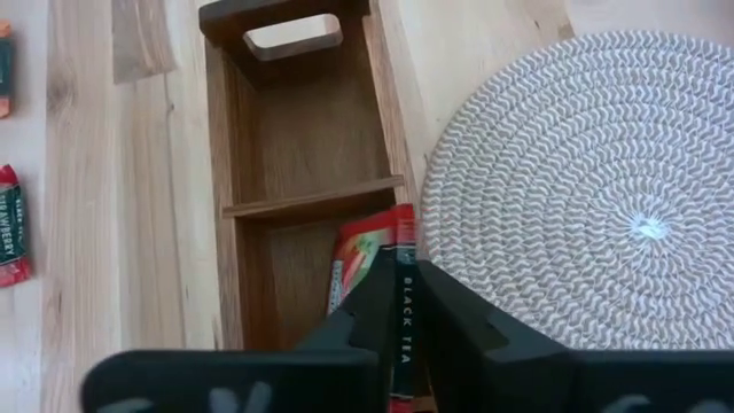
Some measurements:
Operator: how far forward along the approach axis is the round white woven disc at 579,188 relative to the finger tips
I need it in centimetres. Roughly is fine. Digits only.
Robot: 7
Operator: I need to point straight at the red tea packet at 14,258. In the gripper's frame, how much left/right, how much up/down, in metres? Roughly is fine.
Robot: 0.20 left, then 0.04 down
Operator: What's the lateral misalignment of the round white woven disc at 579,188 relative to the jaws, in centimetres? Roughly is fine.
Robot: 9 right
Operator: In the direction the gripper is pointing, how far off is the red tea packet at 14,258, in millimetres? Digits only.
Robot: 81
